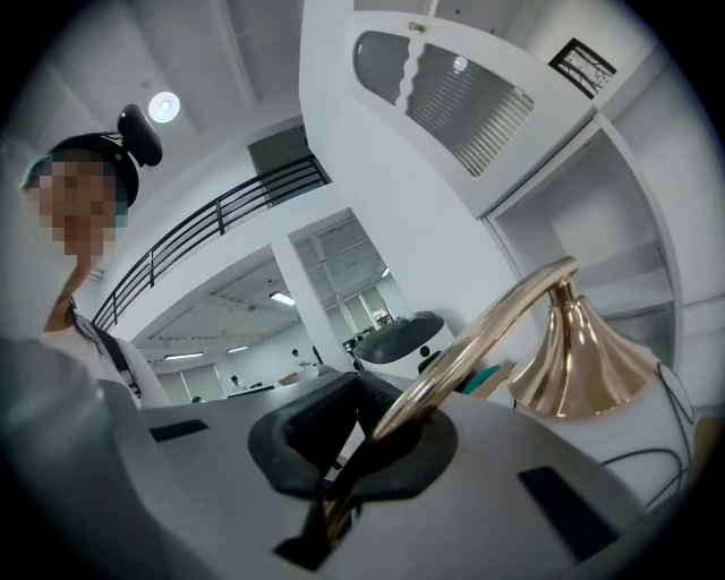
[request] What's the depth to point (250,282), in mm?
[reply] Close to 2462 millimeters.
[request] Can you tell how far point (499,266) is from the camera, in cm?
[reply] Approximately 61.5 centimeters.
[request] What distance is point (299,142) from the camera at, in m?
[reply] Somewhere near 2.557 meters.
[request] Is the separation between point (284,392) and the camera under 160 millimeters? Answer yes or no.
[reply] yes
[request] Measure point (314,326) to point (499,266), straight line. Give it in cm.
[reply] It comes to 142.7 centimeters.
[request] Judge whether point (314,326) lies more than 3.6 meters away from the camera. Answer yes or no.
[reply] no
